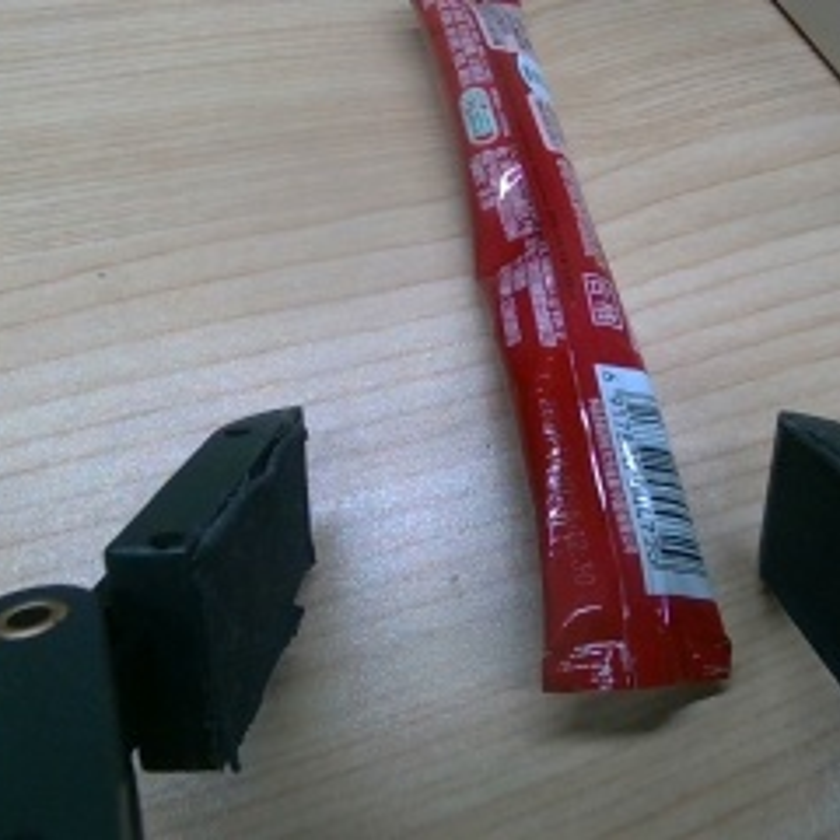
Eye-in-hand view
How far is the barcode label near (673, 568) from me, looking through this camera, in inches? 4 inches.
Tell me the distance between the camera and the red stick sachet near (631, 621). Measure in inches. 4 inches.
